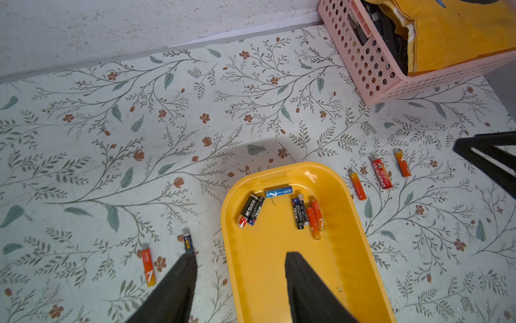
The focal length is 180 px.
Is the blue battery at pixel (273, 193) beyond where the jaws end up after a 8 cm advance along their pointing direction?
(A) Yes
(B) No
A
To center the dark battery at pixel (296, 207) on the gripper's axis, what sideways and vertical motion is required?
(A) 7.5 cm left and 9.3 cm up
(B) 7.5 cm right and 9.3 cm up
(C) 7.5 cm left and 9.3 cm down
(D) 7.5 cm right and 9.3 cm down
D
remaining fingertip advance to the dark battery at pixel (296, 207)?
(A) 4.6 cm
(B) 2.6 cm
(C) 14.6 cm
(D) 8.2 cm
C
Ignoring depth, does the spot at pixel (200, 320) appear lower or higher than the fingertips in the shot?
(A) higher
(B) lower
B
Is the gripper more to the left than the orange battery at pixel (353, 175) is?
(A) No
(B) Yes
B
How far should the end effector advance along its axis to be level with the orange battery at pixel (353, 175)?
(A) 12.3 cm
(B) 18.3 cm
B
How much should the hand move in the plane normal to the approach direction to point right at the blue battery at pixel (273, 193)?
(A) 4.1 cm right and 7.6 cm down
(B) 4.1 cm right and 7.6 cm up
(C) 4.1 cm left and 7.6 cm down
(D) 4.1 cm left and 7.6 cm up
A
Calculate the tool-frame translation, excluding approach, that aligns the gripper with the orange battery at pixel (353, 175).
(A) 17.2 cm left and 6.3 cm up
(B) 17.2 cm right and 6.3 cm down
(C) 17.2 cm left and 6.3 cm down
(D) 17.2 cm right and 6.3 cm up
B
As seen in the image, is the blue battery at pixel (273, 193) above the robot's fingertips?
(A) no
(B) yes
B
